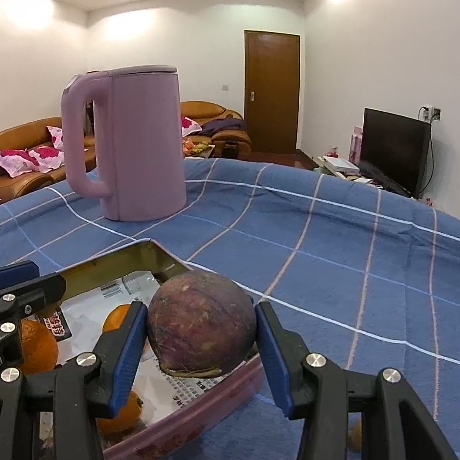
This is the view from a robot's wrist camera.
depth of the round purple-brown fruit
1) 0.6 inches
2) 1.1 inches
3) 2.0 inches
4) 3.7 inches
4)

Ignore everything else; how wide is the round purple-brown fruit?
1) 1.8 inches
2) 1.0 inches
1)

